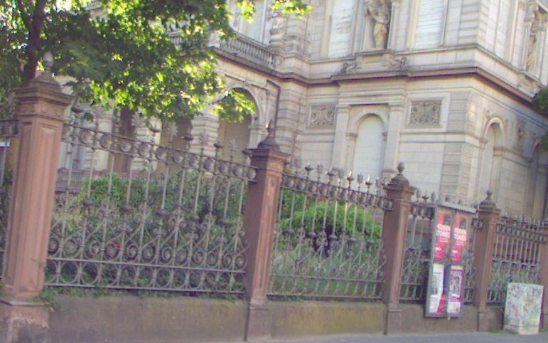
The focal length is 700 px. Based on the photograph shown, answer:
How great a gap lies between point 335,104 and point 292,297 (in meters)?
21.4

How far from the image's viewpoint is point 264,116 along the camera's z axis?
100ft

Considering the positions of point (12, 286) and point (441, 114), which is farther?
point (441, 114)

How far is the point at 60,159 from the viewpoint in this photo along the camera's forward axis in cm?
678

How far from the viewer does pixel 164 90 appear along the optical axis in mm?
10186

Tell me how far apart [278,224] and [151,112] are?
225 centimetres

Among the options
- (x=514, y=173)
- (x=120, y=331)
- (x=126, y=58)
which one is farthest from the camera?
(x=514, y=173)

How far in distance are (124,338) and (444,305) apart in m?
7.27

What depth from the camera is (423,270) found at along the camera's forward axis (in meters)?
12.9

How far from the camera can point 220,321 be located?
27.9 feet

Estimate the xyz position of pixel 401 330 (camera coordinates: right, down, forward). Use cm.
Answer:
(209, 254, 1174)

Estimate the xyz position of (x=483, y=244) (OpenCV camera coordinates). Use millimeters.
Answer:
(4098, 1413, 14329)

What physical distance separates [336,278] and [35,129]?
561 centimetres

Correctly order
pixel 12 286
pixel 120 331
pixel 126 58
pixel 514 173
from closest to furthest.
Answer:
pixel 12 286 < pixel 120 331 < pixel 126 58 < pixel 514 173

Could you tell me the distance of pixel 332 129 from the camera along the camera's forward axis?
30618 mm

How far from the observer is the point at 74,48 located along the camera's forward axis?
281 inches

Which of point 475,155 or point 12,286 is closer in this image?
point 12,286

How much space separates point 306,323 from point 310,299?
2.23ft

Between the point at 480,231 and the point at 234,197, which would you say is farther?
the point at 480,231

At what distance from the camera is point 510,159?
1176 inches

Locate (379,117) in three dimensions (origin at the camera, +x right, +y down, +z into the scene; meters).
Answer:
(4.23, -2.06, 29.55)

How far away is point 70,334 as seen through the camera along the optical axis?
6828mm

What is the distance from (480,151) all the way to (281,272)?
64.6ft
